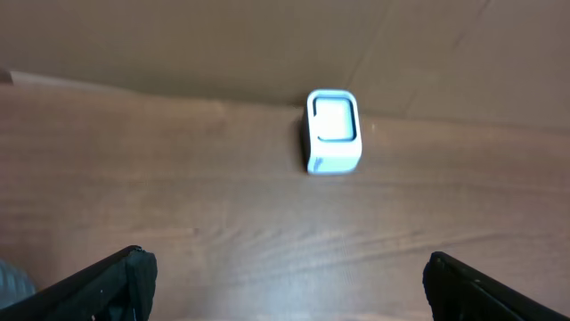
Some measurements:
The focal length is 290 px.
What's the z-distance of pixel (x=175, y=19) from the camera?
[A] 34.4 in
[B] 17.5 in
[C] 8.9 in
[B] 17.5 in
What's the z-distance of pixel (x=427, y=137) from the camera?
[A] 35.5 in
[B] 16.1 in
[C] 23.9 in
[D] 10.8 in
[C] 23.9 in
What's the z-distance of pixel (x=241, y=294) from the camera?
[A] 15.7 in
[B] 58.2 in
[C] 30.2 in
[A] 15.7 in
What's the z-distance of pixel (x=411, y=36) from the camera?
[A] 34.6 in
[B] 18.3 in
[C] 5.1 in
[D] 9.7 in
[B] 18.3 in
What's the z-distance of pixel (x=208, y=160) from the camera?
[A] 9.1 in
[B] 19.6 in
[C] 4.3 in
[B] 19.6 in
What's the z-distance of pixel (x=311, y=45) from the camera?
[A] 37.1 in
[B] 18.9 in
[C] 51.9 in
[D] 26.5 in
[B] 18.9 in
